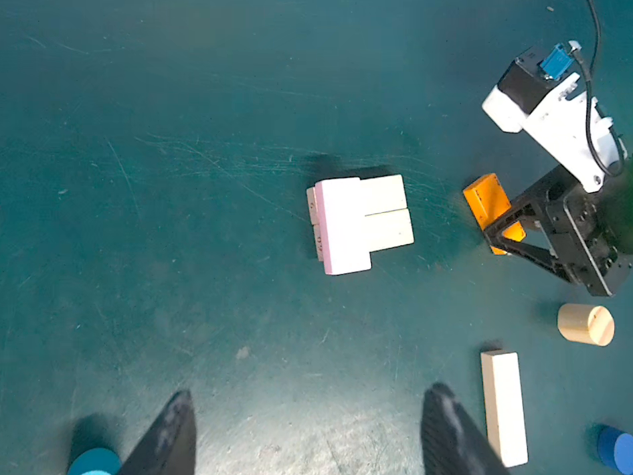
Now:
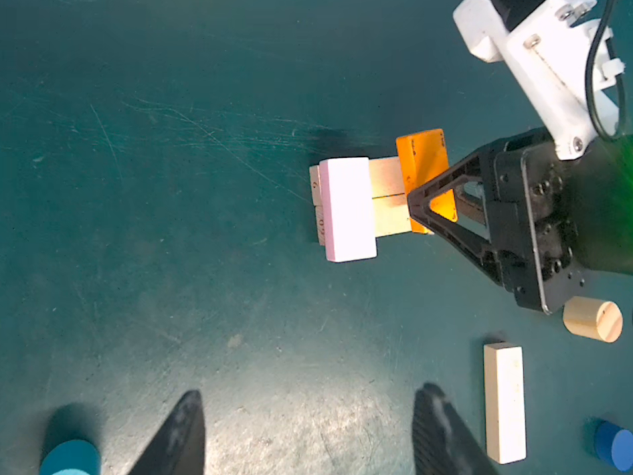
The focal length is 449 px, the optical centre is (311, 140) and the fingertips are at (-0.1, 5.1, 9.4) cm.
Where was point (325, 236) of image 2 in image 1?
[323, 252]
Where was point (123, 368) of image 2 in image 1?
[141, 380]
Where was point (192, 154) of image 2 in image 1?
[199, 182]
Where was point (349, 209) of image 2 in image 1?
[343, 226]
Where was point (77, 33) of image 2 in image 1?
[95, 78]
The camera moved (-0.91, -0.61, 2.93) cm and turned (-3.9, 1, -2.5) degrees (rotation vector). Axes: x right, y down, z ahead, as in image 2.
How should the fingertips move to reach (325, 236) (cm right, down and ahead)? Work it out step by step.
Same point in image 1: (323, 252)
Lens distortion: small, but non-square pixels can throw off triangulation
Depth by eye ≈ 28.7 cm
Right of the camera ≈ 0.9 cm
Down from the camera ≈ 5.7 cm
From the fingertips = (right, down, depth) − fingertips = (0.9, 5.7, 28.7) − (-0.1, 5.1, 9.4) = (1.0, 0.6, 19.3) cm
If I closed now, would that point be between the fingertips? no
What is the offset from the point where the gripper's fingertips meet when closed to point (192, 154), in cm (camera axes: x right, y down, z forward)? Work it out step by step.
Same point in image 1: (199, 182)
Lens distortion: small
Without the rotation = (199, 182) rotated by (3.9, -1, 2.5) degrees = (190, 146)
Parallax in y = 146 − 154 = -8 px, too small to triangulate
Depth by eye ≈ 27.7 cm
Right of the camera = (x − centre x) × depth ÷ focal length = (192 − 311) × 27.7 ÷ 449 = -7.3 cm
Down from the camera = (y − centre y) × depth ÷ focal length = (154 − 140) × 27.7 ÷ 449 = 0.9 cm
From the fingertips = (right, down, depth) − fingertips = (-7.3, 0.9, 27.7) − (-0.1, 5.1, 9.4) = (-7.2, -4.2, 18.3) cm
If I closed now, would that point be between the fingertips? no
